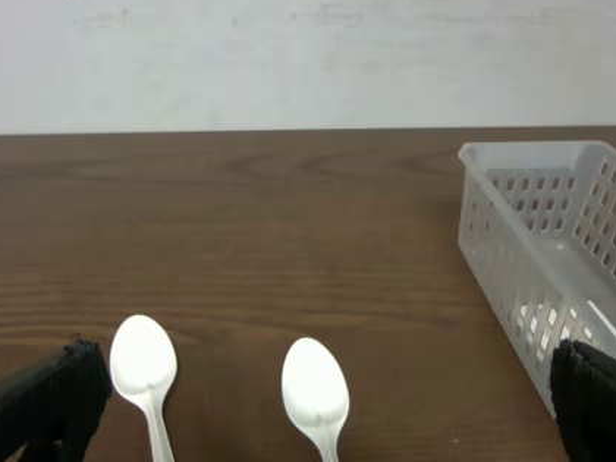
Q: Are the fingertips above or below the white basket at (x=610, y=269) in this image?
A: Below
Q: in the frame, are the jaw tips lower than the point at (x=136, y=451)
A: No
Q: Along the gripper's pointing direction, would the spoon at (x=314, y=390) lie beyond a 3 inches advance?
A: Yes
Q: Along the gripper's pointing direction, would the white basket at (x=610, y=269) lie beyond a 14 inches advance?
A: No
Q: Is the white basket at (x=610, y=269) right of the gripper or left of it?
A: Right
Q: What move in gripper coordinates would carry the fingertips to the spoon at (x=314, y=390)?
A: Left 0.2 inches, down 5.9 inches, forward 5.0 inches
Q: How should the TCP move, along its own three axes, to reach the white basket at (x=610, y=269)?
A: Right 9.0 inches, down 5.6 inches, forward 9.5 inches
